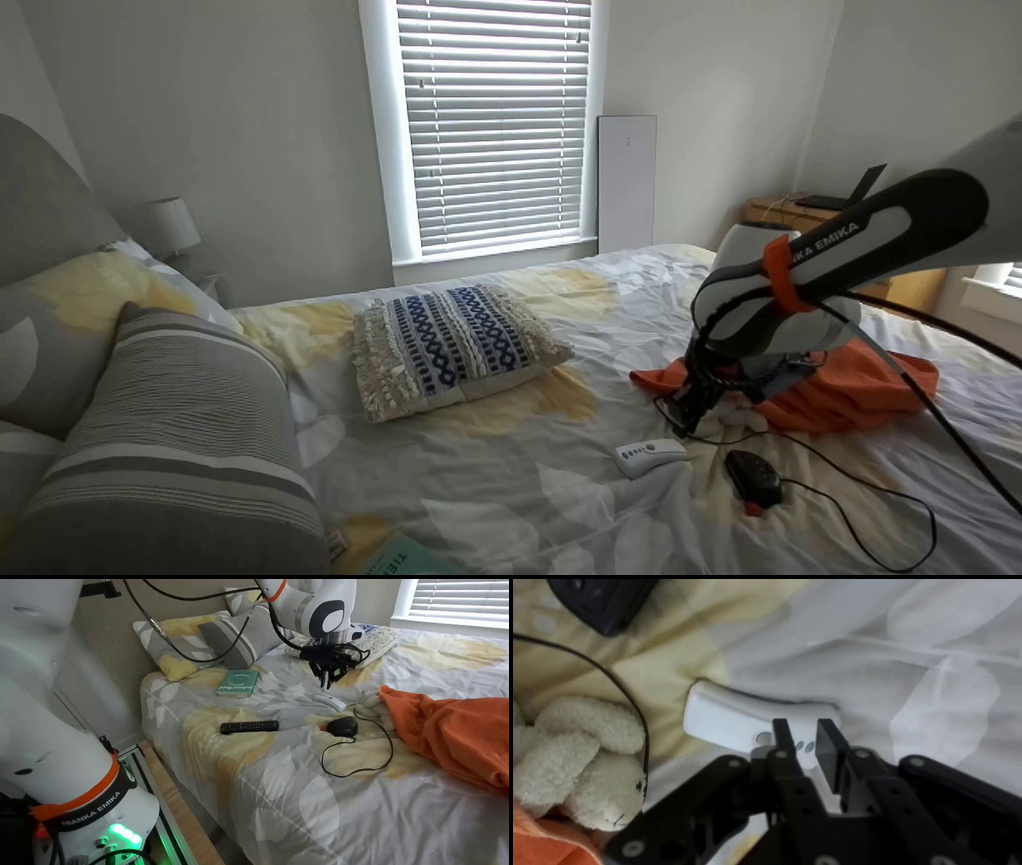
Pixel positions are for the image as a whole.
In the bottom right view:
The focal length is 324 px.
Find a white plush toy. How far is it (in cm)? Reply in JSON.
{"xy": [602, 768], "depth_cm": 24.2}
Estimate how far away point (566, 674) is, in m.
0.24
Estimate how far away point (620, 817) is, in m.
0.24
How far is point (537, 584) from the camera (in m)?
0.21
